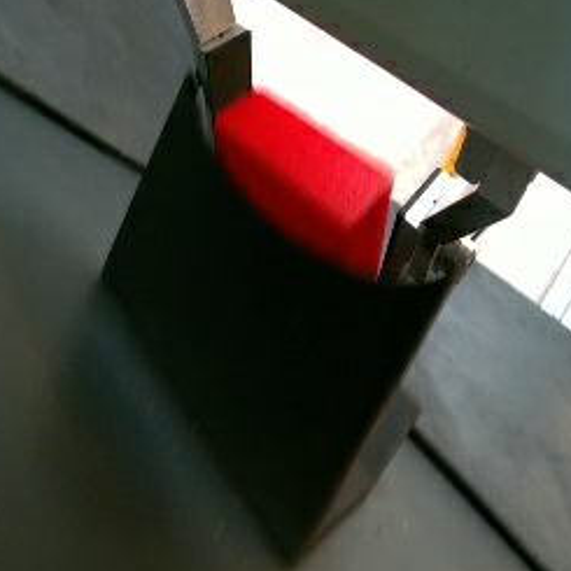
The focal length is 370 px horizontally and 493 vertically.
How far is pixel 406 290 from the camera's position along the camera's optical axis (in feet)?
0.32

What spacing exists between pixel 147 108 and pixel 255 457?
0.36 m

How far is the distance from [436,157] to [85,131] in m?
0.47

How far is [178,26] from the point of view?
44.9cm

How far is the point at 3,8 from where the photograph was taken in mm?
274

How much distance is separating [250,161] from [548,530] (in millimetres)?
292

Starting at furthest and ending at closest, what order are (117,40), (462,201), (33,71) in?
1. (117,40)
2. (33,71)
3. (462,201)

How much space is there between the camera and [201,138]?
0.14 m

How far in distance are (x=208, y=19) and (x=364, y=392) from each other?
0.10 meters

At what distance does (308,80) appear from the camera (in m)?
0.70

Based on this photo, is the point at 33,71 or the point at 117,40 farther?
the point at 117,40

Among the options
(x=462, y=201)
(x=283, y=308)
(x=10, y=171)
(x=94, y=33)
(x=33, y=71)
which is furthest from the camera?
(x=94, y=33)

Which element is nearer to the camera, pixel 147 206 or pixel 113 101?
pixel 147 206

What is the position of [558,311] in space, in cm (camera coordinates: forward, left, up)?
(42.6, -31.6, -2.2)

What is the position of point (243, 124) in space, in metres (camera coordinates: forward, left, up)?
(0.130, 0.015, 0.043)

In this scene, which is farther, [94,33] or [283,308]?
[94,33]

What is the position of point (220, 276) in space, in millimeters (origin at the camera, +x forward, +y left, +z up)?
(126, 23, 2)

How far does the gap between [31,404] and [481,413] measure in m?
0.32

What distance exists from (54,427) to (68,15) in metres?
0.34

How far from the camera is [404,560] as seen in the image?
0.467ft

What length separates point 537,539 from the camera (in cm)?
25.7

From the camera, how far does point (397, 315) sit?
0.10m

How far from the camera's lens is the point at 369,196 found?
10.8 cm
